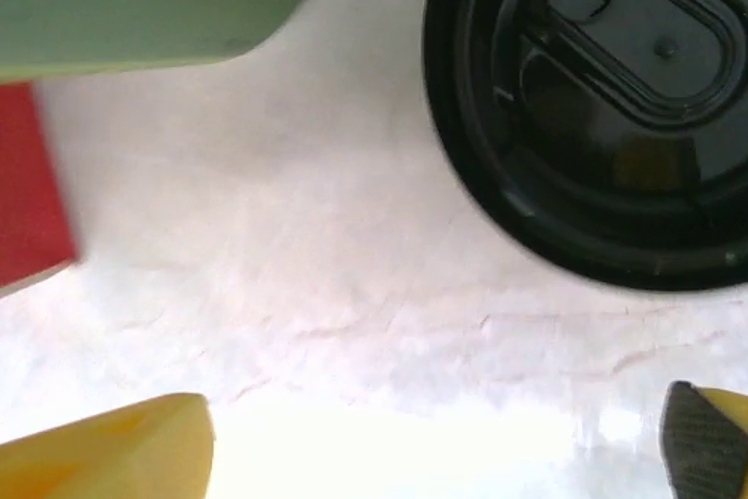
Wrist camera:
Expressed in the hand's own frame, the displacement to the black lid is 4.7 centimetres to the right, 5.2 centimetres up and 5.4 centimetres forward.
